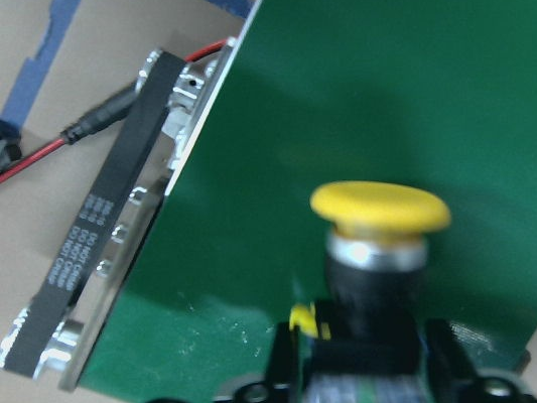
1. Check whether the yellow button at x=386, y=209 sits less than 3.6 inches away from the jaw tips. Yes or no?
Yes
